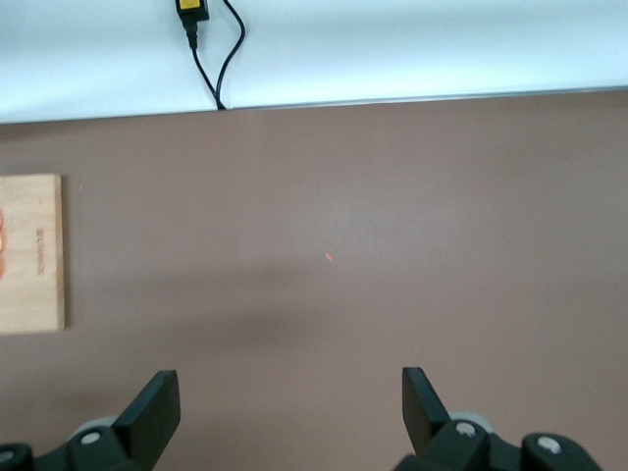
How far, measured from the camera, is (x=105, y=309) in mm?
580

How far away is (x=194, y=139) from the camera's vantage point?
594 mm

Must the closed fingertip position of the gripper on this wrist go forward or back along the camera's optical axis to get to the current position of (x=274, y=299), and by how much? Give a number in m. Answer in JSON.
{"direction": "forward", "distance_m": 0.420}

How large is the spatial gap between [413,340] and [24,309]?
0.59 meters

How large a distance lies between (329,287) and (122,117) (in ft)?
1.38

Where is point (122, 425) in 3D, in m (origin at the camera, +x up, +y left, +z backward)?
(-0.057, 0.059, -0.114)

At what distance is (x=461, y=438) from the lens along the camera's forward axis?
100 mm

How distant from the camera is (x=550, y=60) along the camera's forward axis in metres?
0.60

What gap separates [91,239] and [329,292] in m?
0.38

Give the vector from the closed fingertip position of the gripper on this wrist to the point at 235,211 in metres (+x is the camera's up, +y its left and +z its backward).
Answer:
(0.099, 0.115, -0.425)

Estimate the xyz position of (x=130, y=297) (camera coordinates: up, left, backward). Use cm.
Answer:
(-9.3, 28.7, -58.1)

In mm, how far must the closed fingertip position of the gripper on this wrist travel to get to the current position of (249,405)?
465

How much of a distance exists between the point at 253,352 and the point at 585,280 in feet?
1.73

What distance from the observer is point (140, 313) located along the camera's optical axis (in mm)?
580

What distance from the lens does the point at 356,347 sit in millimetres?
581

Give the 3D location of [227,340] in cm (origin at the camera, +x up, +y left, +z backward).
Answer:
(-15.9, 13.6, -58.0)

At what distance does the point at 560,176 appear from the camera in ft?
1.96

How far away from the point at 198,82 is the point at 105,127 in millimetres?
163

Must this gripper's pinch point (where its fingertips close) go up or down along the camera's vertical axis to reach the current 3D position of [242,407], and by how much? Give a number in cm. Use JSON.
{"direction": "down", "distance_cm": 20.0}

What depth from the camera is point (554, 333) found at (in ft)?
1.92

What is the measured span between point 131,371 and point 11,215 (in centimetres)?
29.8

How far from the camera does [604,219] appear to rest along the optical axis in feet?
1.95
